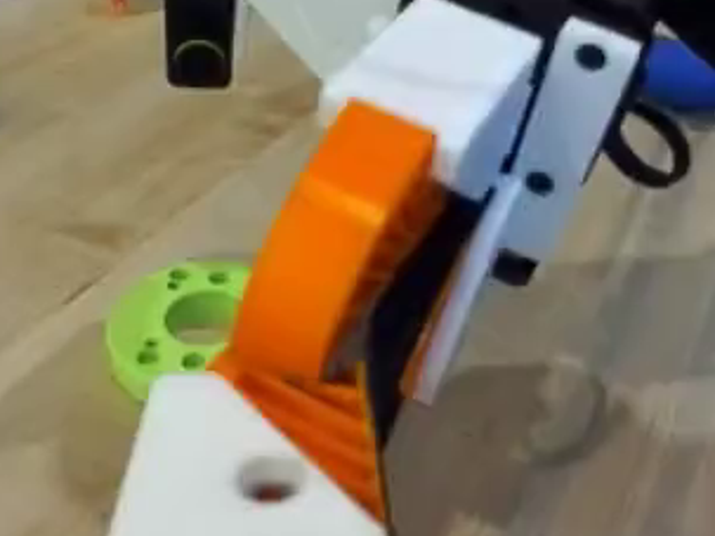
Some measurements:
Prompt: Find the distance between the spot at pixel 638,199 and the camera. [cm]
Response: 52.8 cm

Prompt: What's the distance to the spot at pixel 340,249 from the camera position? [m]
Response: 0.152 m

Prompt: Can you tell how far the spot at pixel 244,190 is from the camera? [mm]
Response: 509 mm

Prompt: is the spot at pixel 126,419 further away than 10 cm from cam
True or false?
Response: true

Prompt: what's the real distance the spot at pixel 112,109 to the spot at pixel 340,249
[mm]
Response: 466 mm

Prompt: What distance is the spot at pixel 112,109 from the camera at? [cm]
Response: 57.7 cm

